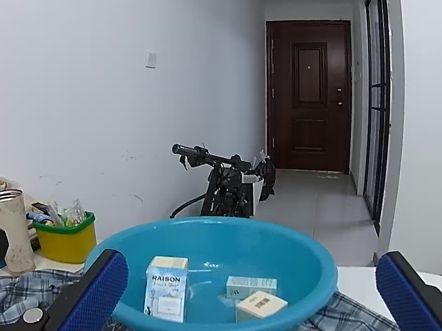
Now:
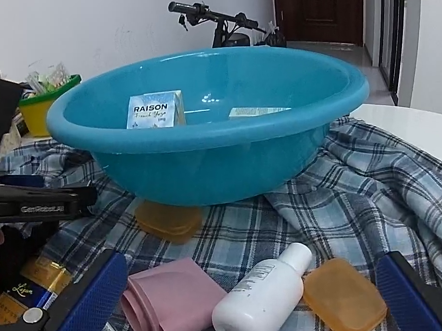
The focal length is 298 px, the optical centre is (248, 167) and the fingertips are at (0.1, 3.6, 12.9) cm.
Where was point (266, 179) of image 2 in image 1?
out of view
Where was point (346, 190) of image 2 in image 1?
out of view
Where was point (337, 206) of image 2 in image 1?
out of view
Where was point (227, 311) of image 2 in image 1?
out of view
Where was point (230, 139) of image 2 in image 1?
out of view
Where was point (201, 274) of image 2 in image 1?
out of view
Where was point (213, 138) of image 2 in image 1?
out of view
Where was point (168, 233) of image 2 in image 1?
out of view
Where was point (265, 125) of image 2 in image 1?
[259, 328]
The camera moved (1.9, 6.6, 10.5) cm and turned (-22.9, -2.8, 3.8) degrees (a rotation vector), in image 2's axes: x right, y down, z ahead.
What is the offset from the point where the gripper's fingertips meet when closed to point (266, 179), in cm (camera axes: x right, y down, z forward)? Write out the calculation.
In image 1: out of view, so can't triangulate
Depth by eye ≈ 23.4 cm
Right of the camera = (x - centre x) × depth / focal length = (266 - 248) × 23.4 / 298 = 1.4 cm
Down from the camera = (y - centre y) × depth / focal length = (179 - 167) × 23.4 / 298 = 0.9 cm
Offset = (right, down, depth) - fingertips = (1.4, 0.9, 23.4) - (0.1, 3.6, 12.9) = (1.3, -2.7, 10.5) cm
Between the fingers? no
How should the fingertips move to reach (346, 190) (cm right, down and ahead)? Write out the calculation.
In image 1: out of view, so can't triangulate
Depth by eye ≈ 28.0 cm
Right of the camera ≈ 9.5 cm
Down from the camera ≈ 2.3 cm
Offset = (right, down, depth) - fingertips = (9.5, 2.3, 28.0) - (0.1, 3.6, 12.9) = (9.4, -1.3, 15.1) cm
Between the fingers? no
